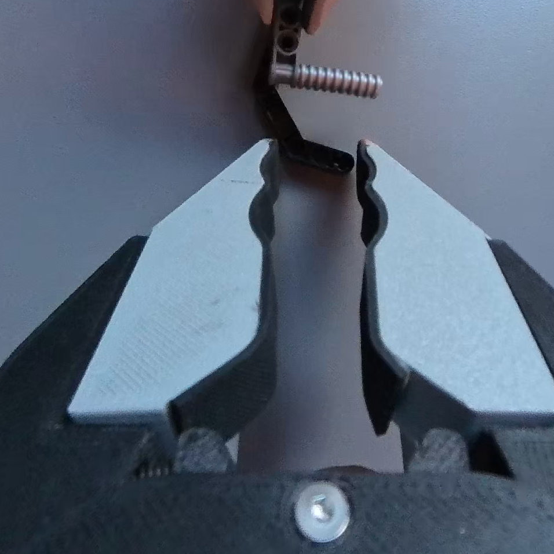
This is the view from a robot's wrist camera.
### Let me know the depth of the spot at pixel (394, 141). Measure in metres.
0.151m

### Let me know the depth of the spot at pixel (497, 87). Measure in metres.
0.146m

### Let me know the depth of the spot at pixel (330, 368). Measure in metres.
0.163m

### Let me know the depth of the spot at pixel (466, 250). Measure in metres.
0.090m

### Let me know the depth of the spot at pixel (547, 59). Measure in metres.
0.144m

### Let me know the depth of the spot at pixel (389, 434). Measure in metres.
0.165m

